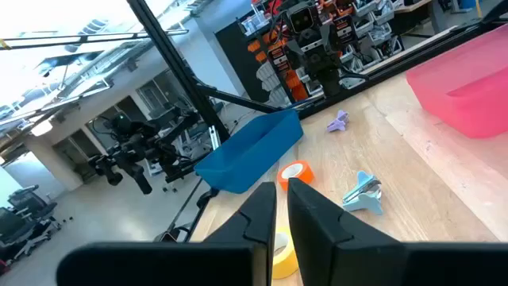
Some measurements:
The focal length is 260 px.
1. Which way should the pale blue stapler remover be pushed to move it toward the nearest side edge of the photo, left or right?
right
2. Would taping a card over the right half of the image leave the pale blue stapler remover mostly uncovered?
no
